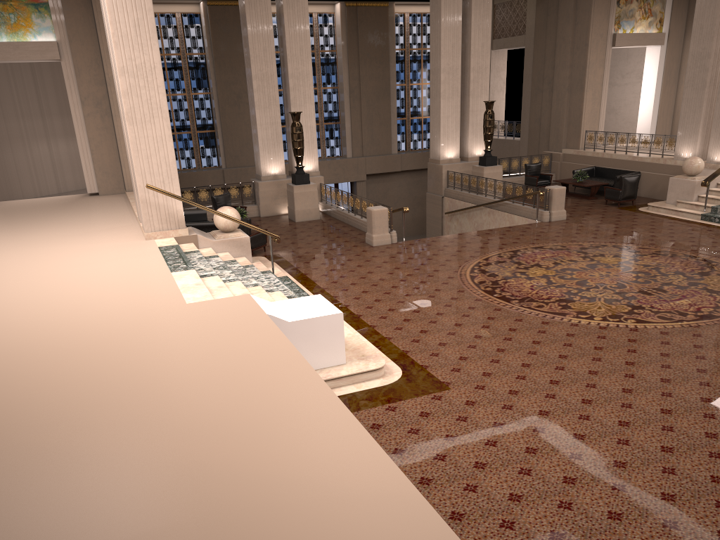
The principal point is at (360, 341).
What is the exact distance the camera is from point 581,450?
19.2ft

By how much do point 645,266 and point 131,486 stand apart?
10354 mm

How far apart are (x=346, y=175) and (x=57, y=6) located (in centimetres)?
1258

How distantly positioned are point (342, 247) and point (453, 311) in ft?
16.0

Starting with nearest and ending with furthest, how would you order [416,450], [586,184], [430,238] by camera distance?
[416,450] < [430,238] < [586,184]

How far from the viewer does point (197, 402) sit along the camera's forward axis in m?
5.00

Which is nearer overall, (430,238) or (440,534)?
(440,534)

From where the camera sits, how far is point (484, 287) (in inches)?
422

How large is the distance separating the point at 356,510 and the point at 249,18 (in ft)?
52.3

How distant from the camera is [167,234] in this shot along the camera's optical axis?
10.9 metres

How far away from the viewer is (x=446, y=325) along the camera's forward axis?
9082mm

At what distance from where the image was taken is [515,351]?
8.08m

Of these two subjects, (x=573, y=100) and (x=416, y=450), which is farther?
(x=573, y=100)

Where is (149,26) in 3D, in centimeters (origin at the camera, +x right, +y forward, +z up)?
(-333, 980, 498)

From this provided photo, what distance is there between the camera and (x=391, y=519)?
3533 mm

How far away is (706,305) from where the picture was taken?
9.42 m

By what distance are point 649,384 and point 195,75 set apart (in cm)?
2095

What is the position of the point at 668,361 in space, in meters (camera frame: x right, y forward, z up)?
(3.79, 7.62, -0.25)

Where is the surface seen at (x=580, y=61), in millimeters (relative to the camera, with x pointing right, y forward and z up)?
(7091, 19927, 8994)

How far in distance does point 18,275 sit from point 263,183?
942 centimetres

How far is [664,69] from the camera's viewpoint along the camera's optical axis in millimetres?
21753

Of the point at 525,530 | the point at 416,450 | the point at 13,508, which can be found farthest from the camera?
the point at 416,450

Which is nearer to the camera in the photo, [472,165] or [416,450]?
[416,450]
